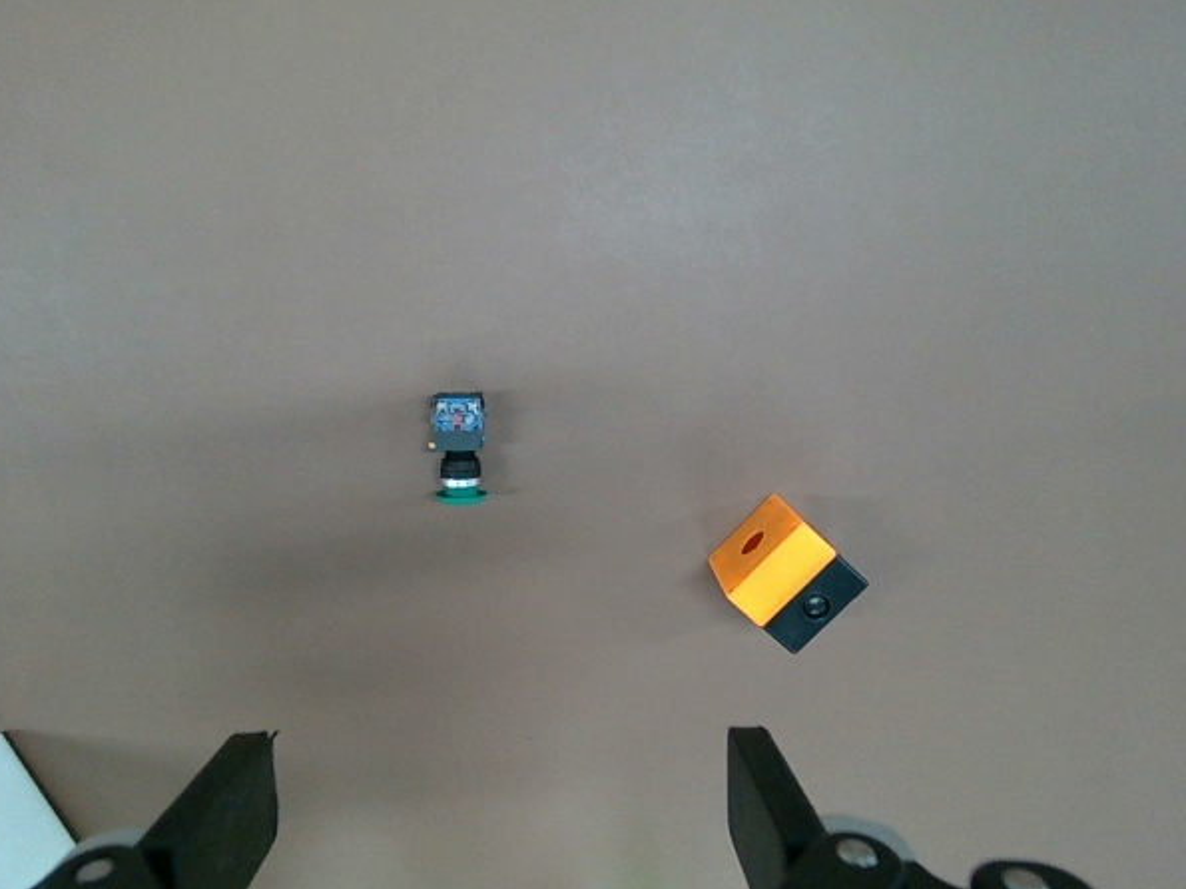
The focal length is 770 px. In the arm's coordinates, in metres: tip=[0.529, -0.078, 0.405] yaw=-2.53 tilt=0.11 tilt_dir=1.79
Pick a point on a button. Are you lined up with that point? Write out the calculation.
Button: at (457, 445)
Going straight down, the gripper lands at: (555, 423)
Offset right in the image ≈ -0.068 m
Offset up in the image ≈ -0.010 m
Image right, in the arm's axes = (cos(yaw), sin(yaw)) = (cos(-2.53), sin(-2.53)) = (-0.819, -0.574)
Image up, in the arm's axes = (-sin(yaw), cos(yaw)) = (0.574, -0.819)
Move = offset right × image right + offset up × image up = -0.068 × (-0.819, -0.574) + (-0.010) × (0.574, -0.819) = (0.050, 0.047) m
Target = tip + move = (0.529, -0.078) + (0.050, 0.047) = (0.579, -0.031) m
Distance to move = √(0.050² + 0.047²) = 0.069 m
Lined up (within 0.02 m)? 0.069 ≥ 0.02, so no
